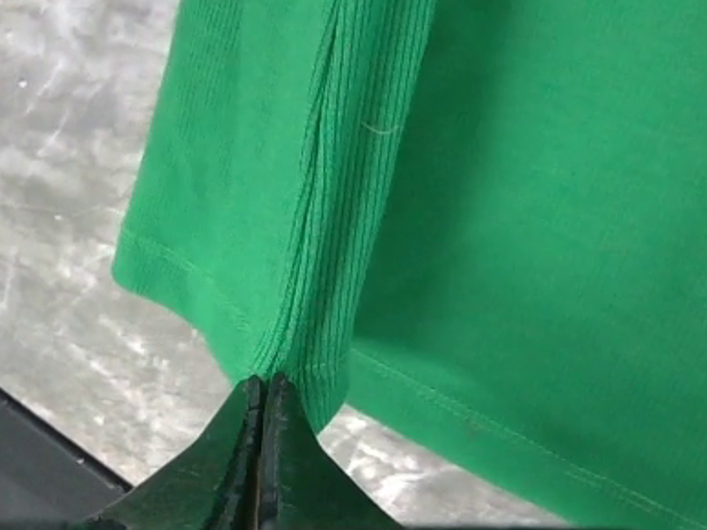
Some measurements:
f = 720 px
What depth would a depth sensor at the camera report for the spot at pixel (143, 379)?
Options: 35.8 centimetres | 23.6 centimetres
23.6 centimetres
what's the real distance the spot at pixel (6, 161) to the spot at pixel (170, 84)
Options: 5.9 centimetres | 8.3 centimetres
8.3 centimetres
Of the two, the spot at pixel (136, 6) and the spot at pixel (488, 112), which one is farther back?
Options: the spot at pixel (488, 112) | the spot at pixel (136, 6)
the spot at pixel (136, 6)
